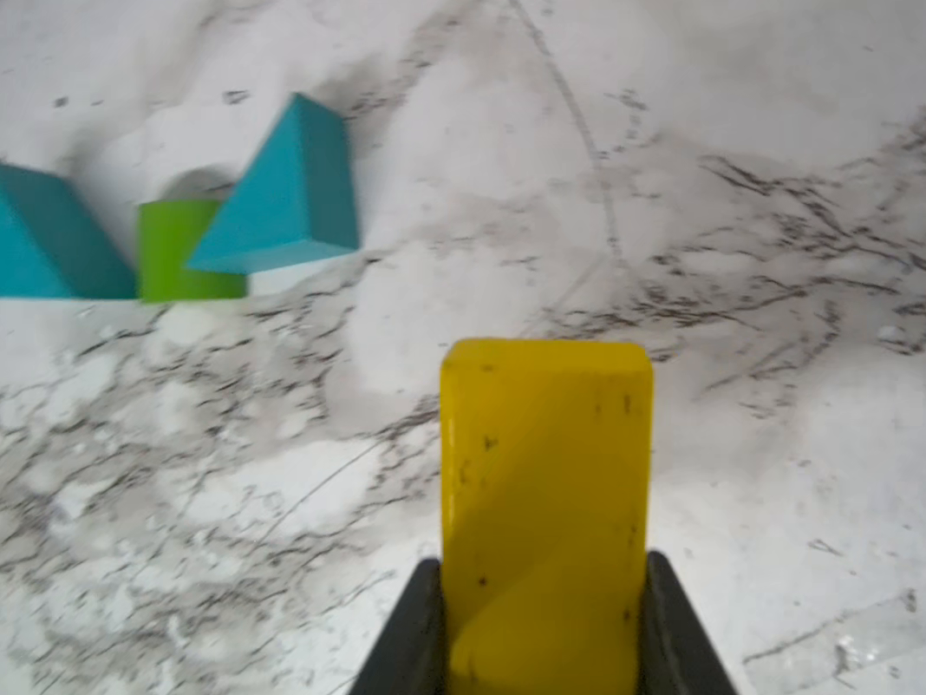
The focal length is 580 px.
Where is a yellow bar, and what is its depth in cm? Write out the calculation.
Location: (547, 408)
Edge pixels: (442, 570), (643, 570)
Size in pixels = 643 - 442 = 201 px
Actual size ≈ 2.7 cm
Depth = focal length * actual size / size in pixels = 580 * 2.7 / 201 = 7.8 cm
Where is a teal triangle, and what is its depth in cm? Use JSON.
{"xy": [287, 220], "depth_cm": 16.1}
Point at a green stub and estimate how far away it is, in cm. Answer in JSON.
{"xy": [172, 220], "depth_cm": 18.2}
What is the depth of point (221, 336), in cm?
19.4
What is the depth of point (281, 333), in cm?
19.0
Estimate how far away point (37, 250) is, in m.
0.177
